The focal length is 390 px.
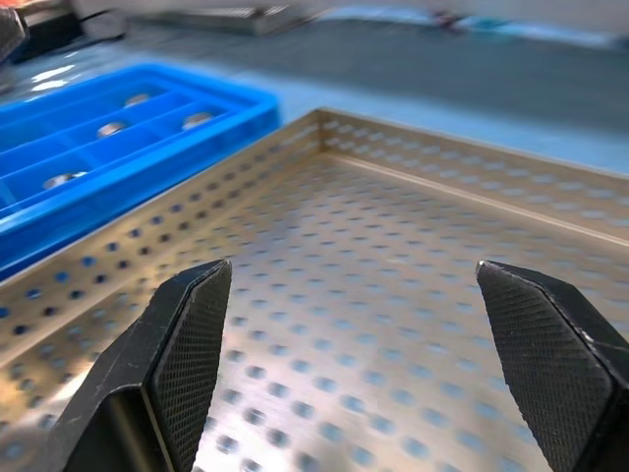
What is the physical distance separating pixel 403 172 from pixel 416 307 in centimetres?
12.6

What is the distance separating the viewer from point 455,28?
0.603m

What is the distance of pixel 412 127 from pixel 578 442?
24.3cm

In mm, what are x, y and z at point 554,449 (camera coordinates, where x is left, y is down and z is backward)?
(-44, 38, -69)

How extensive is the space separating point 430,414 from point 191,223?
18.5cm

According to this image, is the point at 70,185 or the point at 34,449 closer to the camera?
the point at 34,449

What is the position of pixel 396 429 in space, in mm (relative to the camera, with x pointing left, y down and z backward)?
(-36, 80, -159)

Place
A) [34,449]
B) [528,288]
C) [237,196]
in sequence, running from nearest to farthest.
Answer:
1. [528,288]
2. [34,449]
3. [237,196]

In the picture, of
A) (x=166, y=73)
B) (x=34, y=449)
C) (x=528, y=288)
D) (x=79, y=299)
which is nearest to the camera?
(x=528, y=288)

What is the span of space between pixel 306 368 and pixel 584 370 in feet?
0.448

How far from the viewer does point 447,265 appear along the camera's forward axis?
224mm

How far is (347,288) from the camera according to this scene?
22.0cm

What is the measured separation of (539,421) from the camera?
75mm

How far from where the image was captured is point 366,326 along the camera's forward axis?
0.653 ft

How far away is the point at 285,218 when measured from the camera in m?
0.274

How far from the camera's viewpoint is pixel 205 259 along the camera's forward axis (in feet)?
0.824

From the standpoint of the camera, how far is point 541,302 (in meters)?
0.076

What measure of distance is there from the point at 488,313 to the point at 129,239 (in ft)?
0.673

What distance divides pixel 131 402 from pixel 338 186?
25.3 centimetres

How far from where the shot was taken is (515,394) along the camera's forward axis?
0.275ft

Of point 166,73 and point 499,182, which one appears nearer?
point 499,182

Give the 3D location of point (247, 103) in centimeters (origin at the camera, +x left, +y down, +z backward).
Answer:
(4.8, -10.3, -30.7)
